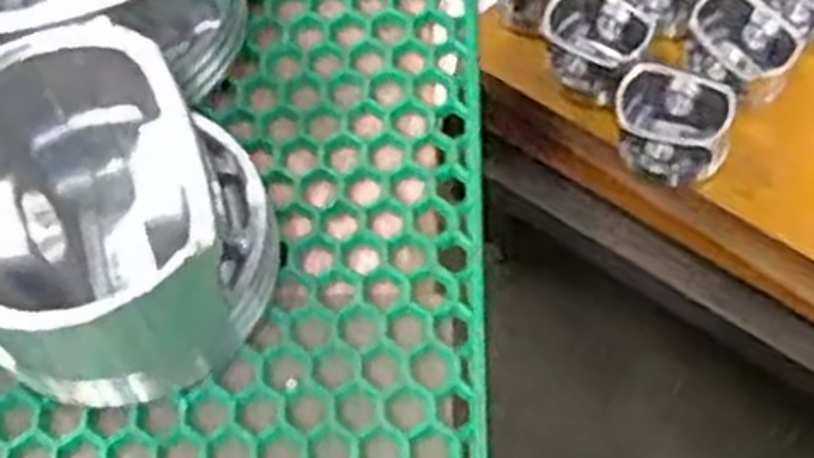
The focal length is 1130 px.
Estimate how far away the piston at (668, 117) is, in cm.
76.4
